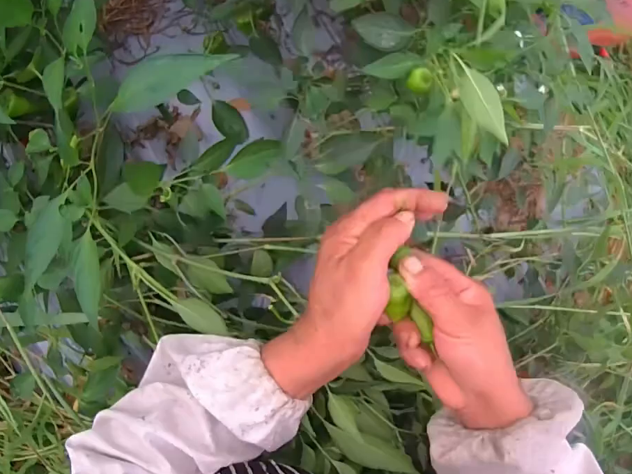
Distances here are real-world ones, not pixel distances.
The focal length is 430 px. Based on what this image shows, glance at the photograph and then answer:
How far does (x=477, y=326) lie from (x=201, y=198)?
0.232 meters

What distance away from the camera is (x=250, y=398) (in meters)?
0.280

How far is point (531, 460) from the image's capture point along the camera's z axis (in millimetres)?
244

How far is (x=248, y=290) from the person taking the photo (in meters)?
0.458

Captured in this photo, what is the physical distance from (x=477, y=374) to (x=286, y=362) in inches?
5.20

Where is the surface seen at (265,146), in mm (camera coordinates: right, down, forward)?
(-42, -71, 340)

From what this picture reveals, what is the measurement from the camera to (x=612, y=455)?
49.6 centimetres

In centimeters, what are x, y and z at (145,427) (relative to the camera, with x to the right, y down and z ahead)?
(-12.7, 12.8, 26.2)

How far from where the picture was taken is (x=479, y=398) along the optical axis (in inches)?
10.92

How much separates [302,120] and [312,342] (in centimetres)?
17.6

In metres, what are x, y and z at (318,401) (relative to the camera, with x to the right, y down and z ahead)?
(-0.003, 0.143, 0.359)

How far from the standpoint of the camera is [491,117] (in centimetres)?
19.7

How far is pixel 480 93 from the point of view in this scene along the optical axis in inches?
7.80

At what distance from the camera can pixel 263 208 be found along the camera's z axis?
1.825 ft

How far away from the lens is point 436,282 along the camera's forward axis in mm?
283
